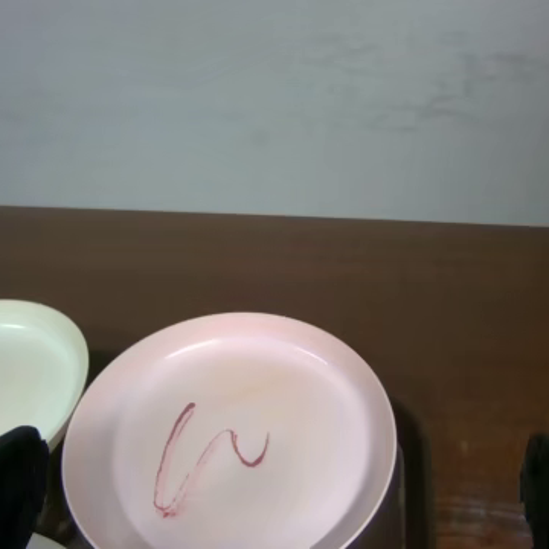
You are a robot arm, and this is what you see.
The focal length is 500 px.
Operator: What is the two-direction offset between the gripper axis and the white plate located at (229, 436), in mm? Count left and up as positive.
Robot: (31, -139)
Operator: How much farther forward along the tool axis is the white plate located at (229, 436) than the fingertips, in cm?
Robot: 15.4
